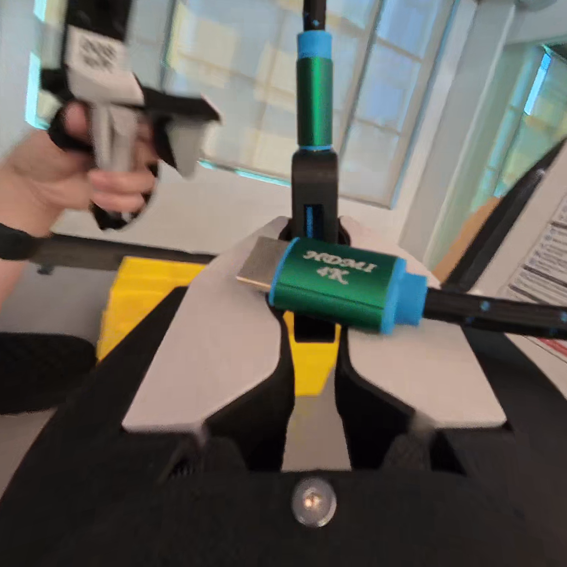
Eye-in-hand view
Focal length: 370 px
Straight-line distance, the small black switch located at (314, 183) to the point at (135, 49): 298 centimetres.
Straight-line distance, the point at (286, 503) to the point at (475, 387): 4 centimetres.
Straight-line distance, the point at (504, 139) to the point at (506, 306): 472 centimetres.
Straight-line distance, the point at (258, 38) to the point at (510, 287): 293 centimetres.
